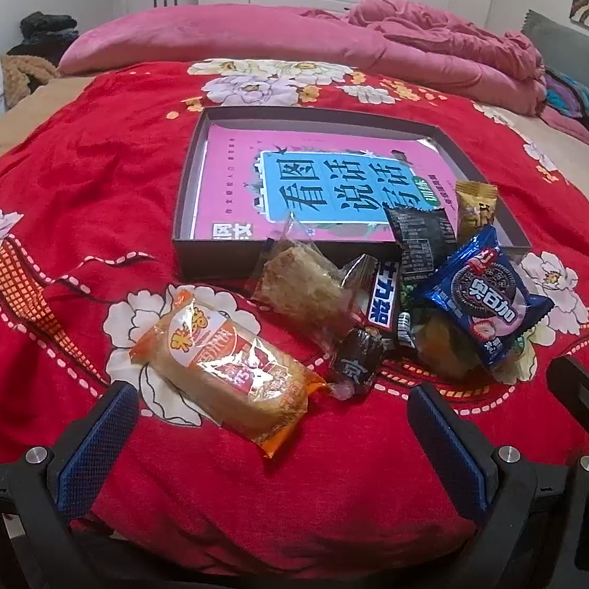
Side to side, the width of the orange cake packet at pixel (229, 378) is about 49 millimetres.
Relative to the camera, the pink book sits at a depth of 291 millimetres.
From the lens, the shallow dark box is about 203 millimetres away.
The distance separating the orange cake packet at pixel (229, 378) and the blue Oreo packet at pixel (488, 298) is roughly 153 millimetres.
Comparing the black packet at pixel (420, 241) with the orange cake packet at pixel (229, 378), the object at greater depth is the black packet.
